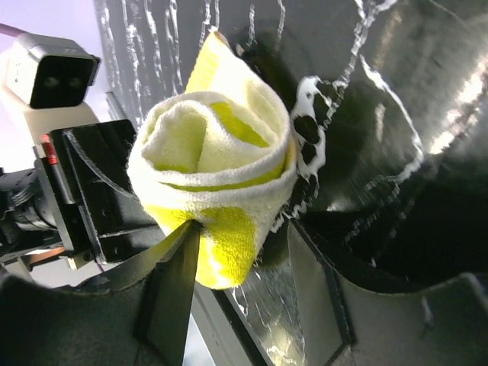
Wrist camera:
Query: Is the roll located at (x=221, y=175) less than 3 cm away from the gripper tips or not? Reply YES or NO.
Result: NO
